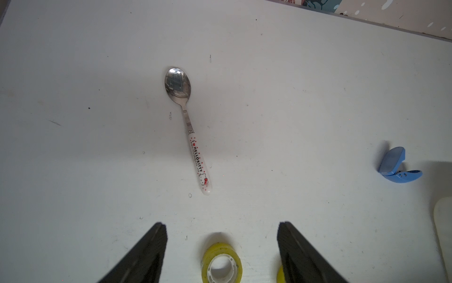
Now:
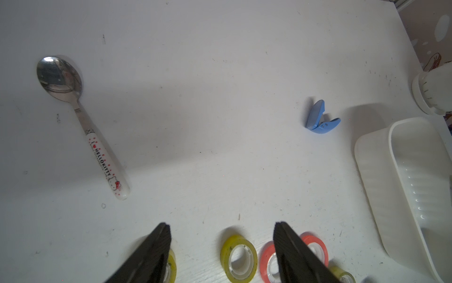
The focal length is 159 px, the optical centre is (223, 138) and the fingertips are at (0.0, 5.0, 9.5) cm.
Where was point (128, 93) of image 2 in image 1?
[222, 105]
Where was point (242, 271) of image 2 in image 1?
out of view
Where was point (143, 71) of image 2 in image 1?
[235, 89]
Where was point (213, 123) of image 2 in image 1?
[286, 146]
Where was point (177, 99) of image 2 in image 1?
[259, 118]
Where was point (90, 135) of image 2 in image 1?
[192, 135]
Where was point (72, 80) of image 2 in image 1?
[188, 89]
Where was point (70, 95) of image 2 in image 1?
[183, 100]
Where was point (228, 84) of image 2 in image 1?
[304, 112]
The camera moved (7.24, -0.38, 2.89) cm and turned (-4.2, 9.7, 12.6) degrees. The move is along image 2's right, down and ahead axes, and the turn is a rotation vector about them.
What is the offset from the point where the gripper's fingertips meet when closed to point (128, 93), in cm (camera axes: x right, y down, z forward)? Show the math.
Same point in image 1: (222, 105)
Lens distortion: small
Corrected for the turn = (222, 105) rotated by (4.2, -9.7, -12.6) degrees = (186, 96)
Disparity in x = 186 - 128 = 58 px
Pixels from centre = 186 - 223 = -37 px
Depth = (focal length * move right - pixels from centre * move ahead) / disparity = (159 * 7.24 - (-37) * 2.89) / 58 = (1151.16 - (-106.93)) / 58 = 1258.09 / 58 = 21.7 cm
Right of the camera: about -12.9 cm
Down from the camera: about -5.8 cm
From the fingertips = (right, down, depth) - fingertips = (-12.9, -5.8, 21.7) - (0.0, 5.0, 9.5) = (-12.9, -10.8, 12.2) cm
Between the fingers? no
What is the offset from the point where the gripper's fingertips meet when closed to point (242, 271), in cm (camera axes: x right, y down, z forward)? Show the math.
Same point in image 1: out of view, so can't triangulate
Depth: about 20.4 cm
Right of the camera: about 2.5 cm
Down from the camera: about 16.0 cm
From the fingertips = (right, down, depth) - fingertips = (2.5, 16.0, 20.4) - (0.0, 5.0, 9.5) = (2.5, 11.0, 10.9) cm
Between the fingers? no
